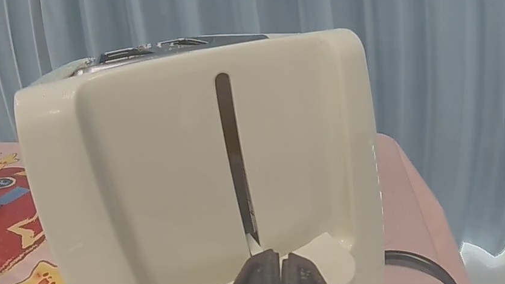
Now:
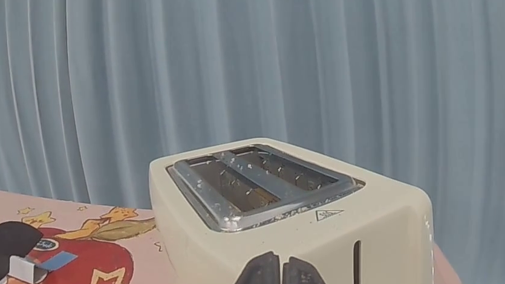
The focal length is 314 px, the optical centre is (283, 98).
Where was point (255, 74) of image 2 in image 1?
[231, 5]
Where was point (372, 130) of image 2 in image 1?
hidden
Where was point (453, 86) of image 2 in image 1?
[442, 16]
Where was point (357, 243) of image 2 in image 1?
[223, 79]
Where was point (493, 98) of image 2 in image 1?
[484, 30]
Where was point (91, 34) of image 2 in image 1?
out of view
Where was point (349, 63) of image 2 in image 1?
out of view
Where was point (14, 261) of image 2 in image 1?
out of view
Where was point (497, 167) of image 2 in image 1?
[488, 104]
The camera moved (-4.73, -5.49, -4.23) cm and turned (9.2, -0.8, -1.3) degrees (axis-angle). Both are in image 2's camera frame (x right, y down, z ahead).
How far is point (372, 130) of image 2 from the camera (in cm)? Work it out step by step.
Same point in image 1: hidden, so can't triangulate
Estimated depth ≈ 94.1 cm
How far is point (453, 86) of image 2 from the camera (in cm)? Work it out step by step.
Same point in image 1: (442, 16)
Lens distortion: too large to triangulate
Estimated depth ≈ 88.3 cm
